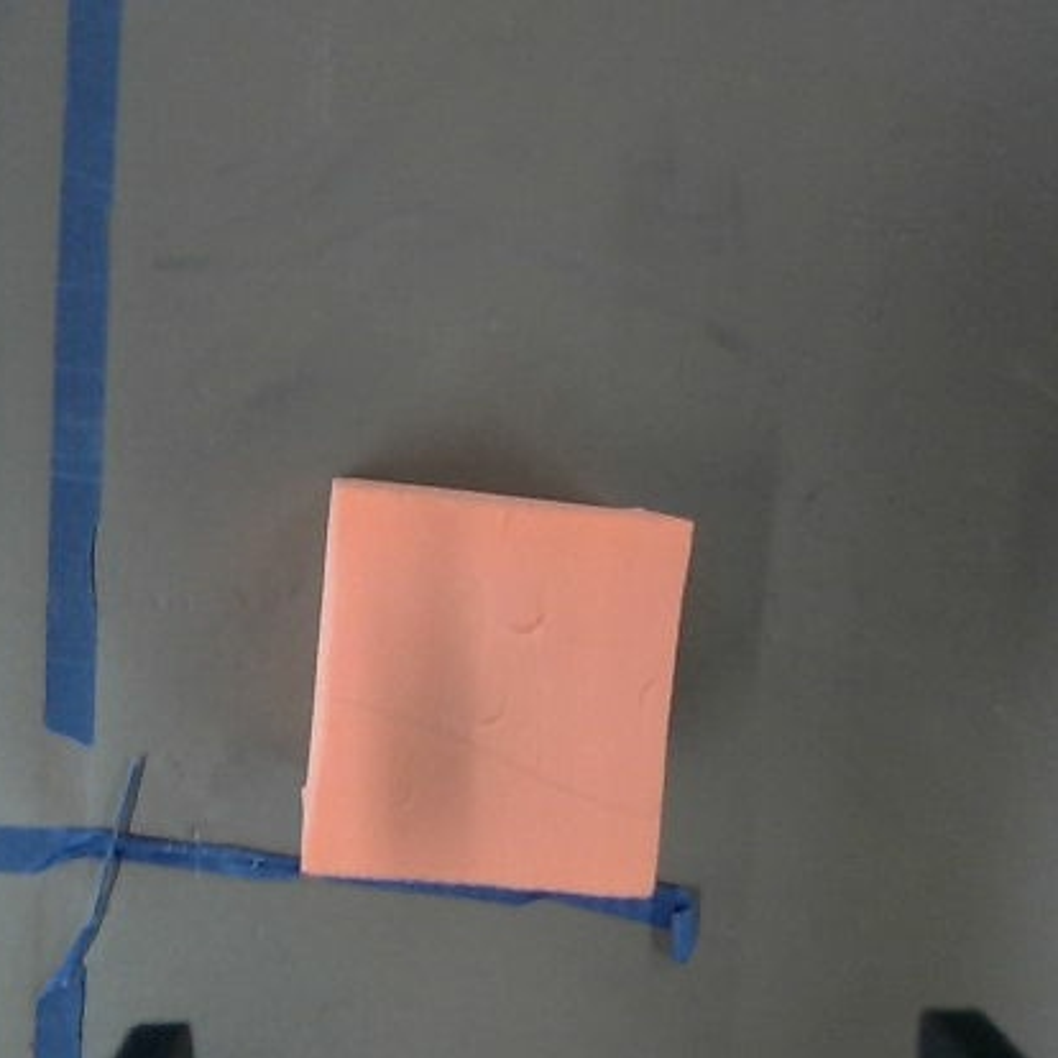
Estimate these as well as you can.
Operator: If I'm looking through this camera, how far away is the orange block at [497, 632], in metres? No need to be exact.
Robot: From where the picture was taken, the orange block at [497, 632] is about 0.19 metres away.
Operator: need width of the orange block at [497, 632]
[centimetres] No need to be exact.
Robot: The span of the orange block at [497, 632] from edge to edge is 6 centimetres.
